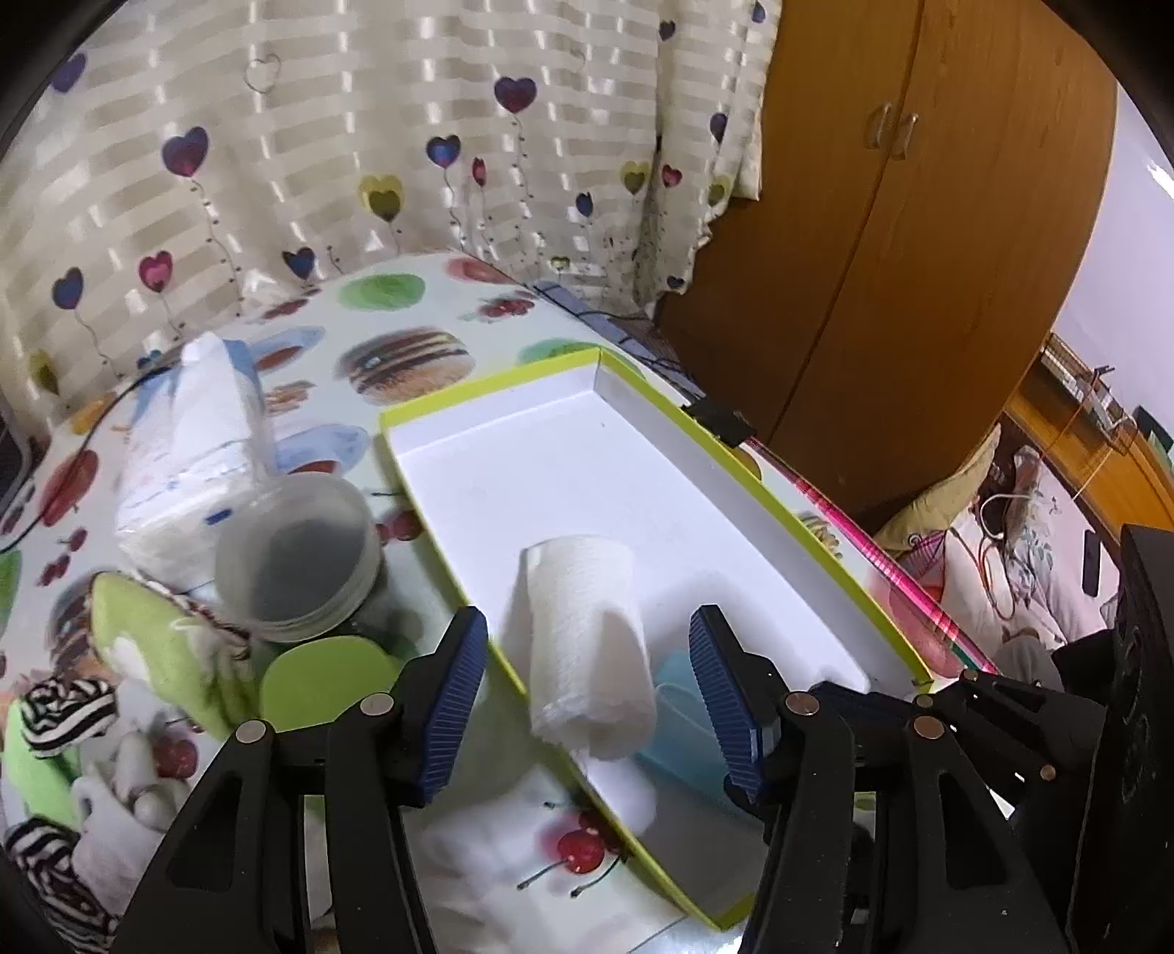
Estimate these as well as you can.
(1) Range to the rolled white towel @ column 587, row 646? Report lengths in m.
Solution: Maybe 0.145 m.
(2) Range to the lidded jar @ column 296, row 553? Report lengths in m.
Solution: Maybe 0.137 m.
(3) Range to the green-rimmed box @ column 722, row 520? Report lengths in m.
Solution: Maybe 0.245 m.
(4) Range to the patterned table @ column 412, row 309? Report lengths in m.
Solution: Maybe 0.362 m.
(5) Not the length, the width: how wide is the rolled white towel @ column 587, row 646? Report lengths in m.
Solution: My estimate is 0.040 m.
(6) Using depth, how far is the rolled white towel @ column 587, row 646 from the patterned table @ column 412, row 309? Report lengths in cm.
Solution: Best guess: 34.7 cm.
